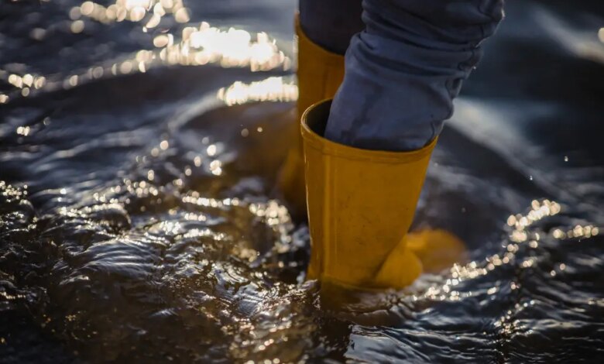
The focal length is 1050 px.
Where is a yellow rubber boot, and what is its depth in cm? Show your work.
Position in the image: (310, 92)
Edge pixels: (292, 213), (320, 47)
Apparent size = √((320 - 292)² + (213 - 47)²) = 168 px
Actual size ≈ 21.0 cm
Distance from the camera = focal length · actual size / apparent size = 1050 · 21.0 / 168 = 131.2 cm
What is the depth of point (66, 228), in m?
1.24
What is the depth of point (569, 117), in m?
1.61
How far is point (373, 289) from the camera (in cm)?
121.4
